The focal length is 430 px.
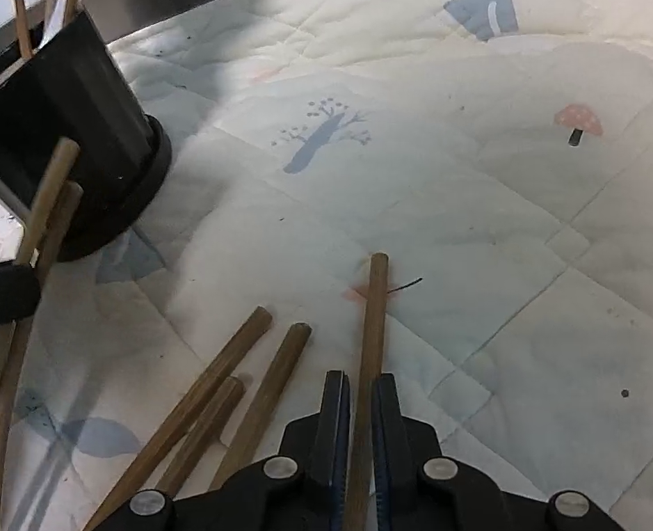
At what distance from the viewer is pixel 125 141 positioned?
8.09 inches

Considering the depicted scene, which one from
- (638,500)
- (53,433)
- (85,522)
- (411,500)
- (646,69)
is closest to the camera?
(411,500)

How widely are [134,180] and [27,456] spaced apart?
15.7 cm

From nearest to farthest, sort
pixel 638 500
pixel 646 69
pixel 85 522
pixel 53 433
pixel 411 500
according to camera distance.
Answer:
pixel 411 500, pixel 638 500, pixel 85 522, pixel 53 433, pixel 646 69

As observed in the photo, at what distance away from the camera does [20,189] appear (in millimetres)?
173

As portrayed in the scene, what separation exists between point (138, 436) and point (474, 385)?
0.429 ft

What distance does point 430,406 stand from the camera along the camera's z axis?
0.443 ft

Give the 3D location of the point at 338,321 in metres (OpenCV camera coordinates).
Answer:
(0.004, 0.021, 0.160)

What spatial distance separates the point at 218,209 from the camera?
20.7 cm

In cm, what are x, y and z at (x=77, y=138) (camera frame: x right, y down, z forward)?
(-12.2, -6.2, 17.6)

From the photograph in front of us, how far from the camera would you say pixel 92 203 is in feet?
0.659

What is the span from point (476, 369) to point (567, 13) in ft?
0.780

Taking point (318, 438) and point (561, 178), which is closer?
point (318, 438)

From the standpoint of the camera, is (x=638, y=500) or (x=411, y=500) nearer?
(x=411, y=500)

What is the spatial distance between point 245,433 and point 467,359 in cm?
8.2

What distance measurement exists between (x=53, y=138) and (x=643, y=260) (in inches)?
10.52

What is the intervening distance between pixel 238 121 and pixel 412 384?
0.184 metres

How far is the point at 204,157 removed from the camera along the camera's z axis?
0.232 metres

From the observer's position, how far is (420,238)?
171mm

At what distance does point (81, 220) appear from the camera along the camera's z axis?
7.99 inches

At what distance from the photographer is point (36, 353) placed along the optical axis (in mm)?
187

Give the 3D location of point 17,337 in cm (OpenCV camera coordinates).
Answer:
(-11.4, 2.6, 12.5)

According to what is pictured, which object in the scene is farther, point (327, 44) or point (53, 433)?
point (327, 44)
